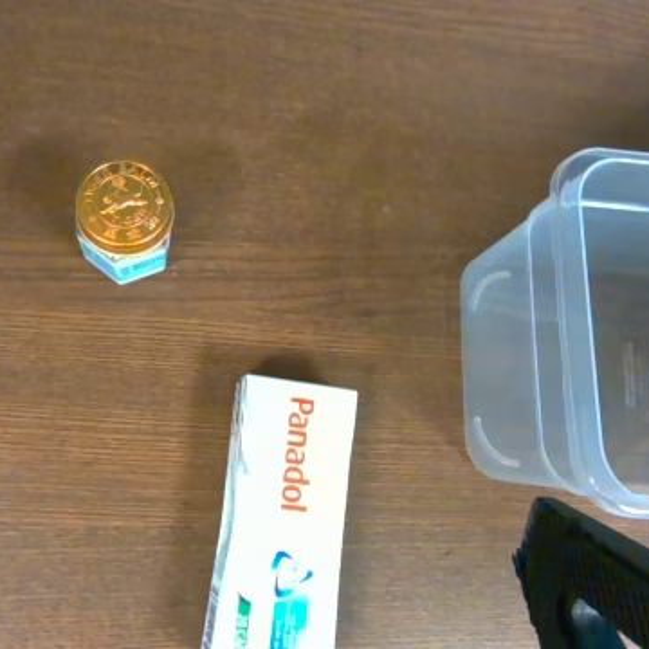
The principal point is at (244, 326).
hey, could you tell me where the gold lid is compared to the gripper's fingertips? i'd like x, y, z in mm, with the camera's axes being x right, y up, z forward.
(-48, 82, 143)
